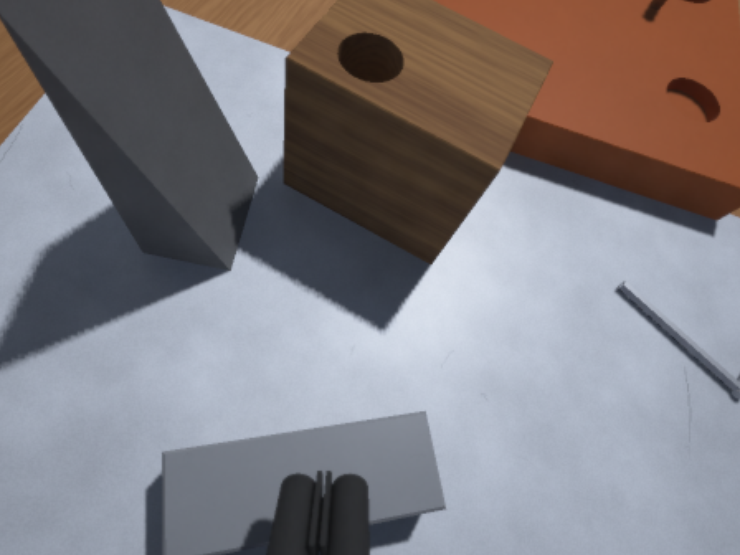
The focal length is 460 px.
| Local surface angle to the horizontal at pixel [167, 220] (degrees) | 90 |
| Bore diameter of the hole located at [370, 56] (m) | 0.024 |
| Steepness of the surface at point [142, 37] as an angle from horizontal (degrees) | 72 |
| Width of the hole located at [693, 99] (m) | 0.032 |
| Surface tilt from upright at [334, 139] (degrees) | 0 |
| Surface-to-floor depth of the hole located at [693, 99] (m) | 0.008 |
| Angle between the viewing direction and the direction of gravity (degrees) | 25 |
